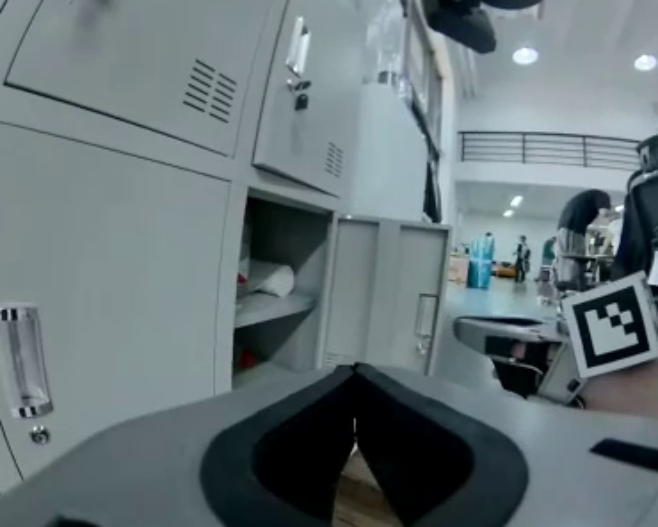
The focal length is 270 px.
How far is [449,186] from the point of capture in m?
4.914

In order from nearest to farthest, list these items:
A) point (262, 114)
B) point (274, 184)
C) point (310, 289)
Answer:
point (262, 114)
point (274, 184)
point (310, 289)

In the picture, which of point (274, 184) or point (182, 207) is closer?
point (182, 207)

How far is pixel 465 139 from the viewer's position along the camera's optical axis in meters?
5.230

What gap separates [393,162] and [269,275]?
435 millimetres

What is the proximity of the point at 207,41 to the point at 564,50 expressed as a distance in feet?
21.770

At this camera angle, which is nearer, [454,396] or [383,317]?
[454,396]

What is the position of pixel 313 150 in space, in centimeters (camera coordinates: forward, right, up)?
(45.6, -2.8, 20.3)

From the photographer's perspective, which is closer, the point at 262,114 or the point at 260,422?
the point at 260,422

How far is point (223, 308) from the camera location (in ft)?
1.168

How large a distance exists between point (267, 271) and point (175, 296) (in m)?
0.334

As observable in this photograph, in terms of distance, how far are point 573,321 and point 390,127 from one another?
0.609 m

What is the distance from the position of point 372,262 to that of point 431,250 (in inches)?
5.00

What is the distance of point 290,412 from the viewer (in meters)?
0.077

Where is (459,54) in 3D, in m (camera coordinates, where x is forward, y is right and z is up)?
(4.075, 2.609, 4.143)

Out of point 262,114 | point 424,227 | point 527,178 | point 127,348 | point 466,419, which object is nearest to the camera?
point 466,419

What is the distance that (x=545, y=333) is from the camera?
0.202m

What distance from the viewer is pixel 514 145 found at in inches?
186.30

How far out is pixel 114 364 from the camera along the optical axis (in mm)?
238

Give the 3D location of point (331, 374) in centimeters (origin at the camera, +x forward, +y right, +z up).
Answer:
(10.3, 0.1, -4.4)

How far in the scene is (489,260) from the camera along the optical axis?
391.8 centimetres

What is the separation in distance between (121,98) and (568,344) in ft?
1.491

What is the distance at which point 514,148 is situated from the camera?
4.742 m
